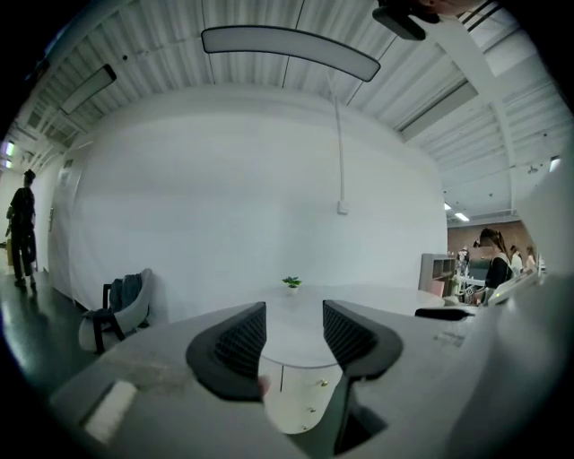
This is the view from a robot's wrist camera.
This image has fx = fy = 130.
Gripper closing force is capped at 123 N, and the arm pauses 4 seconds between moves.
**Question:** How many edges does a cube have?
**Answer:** 12 edges

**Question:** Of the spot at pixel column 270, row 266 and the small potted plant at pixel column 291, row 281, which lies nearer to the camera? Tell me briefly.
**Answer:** Going with the small potted plant at pixel column 291, row 281.

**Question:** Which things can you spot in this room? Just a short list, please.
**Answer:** Plant, armchair, table, shelving, people, ceiling lights

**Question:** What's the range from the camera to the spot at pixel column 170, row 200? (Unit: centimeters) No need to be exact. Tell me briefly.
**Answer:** The camera is 70 centimetres from the spot at pixel column 170, row 200.

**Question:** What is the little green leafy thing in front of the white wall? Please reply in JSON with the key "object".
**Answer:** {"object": "potted plant"}

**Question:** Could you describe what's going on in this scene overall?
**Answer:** This is a wide, fisheye view of a bright indoor space with a tall white wall and a ribbed white ceiling with lights. Black gripper jaws reach in from the bottom over pale surfaces, with some greenery further back. People are visible off to the right, and a dark-clothed figure stands at the far left.

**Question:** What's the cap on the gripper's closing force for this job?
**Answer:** 123 N

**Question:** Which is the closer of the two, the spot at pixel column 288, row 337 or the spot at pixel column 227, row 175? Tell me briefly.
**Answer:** Closer: the spot at pixel column 288, row 337

